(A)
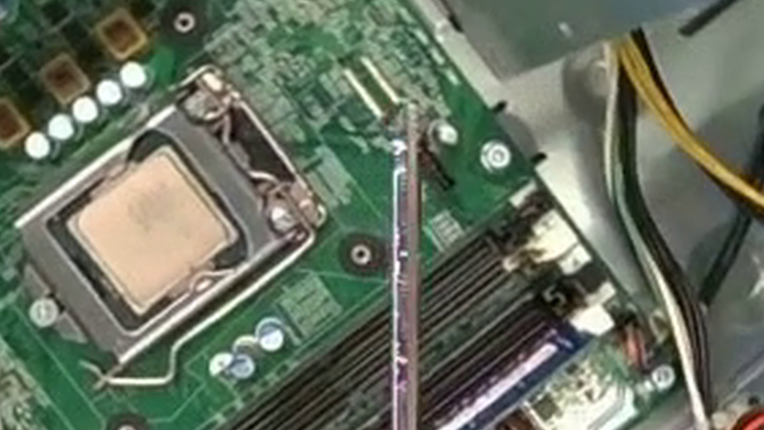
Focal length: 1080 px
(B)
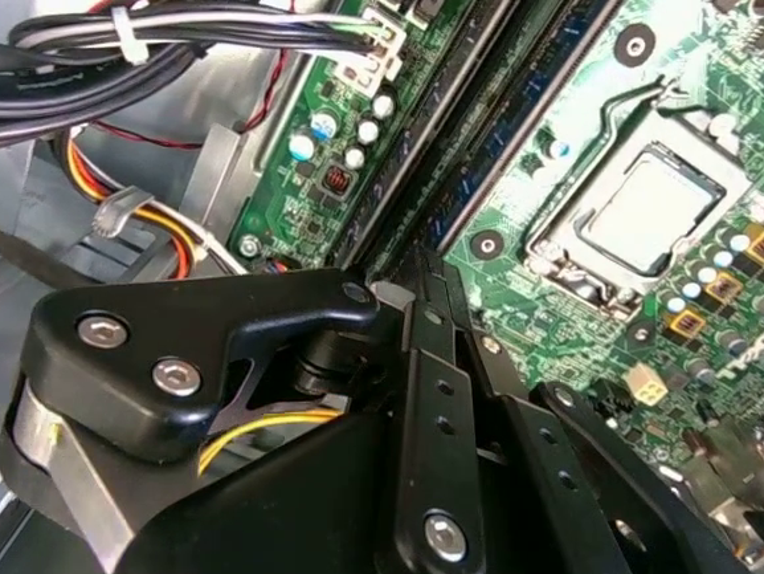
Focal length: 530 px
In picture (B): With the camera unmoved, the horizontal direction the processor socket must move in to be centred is left.
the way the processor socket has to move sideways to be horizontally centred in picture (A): right.
